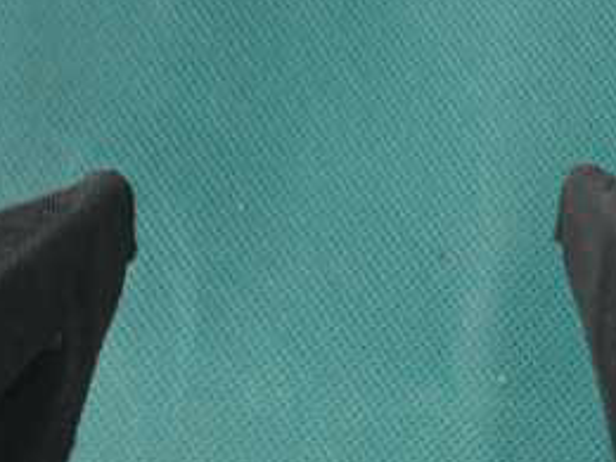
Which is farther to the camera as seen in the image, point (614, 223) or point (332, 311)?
point (332, 311)

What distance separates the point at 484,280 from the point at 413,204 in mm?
18

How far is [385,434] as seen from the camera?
0.839 ft

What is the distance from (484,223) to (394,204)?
0.016 metres

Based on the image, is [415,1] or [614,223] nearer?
[614,223]

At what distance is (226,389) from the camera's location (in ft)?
0.836

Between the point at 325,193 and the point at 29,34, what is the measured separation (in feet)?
0.186

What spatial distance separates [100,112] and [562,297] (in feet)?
0.276

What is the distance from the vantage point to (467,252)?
0.859ft

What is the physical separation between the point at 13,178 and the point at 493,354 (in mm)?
85

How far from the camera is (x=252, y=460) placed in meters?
0.253

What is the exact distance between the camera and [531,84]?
268 millimetres

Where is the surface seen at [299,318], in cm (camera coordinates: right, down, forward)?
(-0.1, 1.5, 25.8)

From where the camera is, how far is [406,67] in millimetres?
266

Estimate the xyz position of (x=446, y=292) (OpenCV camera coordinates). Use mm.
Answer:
(23, 10, 260)

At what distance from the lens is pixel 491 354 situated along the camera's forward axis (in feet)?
0.851

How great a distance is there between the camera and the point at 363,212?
0.858 feet

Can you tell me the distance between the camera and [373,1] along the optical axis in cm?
26.8

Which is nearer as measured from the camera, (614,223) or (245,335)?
(614,223)

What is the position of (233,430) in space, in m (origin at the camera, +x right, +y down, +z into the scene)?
(-0.012, 0.032, 0.254)

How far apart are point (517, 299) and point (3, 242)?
0.148 meters
